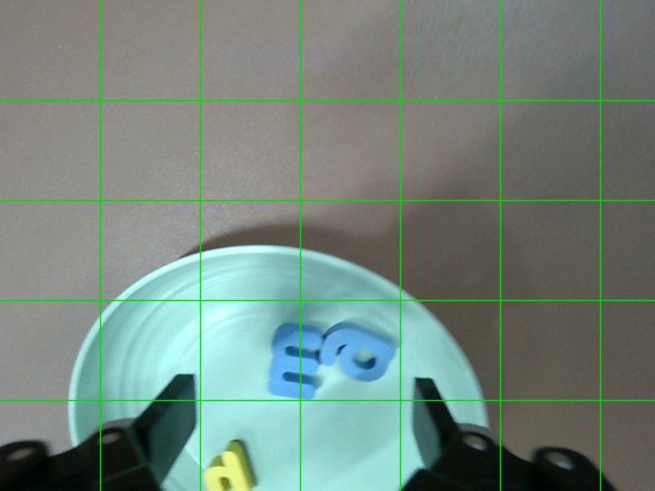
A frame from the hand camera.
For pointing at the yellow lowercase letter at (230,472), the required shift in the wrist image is down.
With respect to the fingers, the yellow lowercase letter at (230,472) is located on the left.
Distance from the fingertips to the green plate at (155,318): 8.7 centimeters.
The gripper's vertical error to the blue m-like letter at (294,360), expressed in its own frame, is 0.5 centimeters up.
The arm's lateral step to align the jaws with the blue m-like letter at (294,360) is 0.8 centimeters left.
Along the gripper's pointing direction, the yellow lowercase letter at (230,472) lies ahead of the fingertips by 4.3 centimeters.
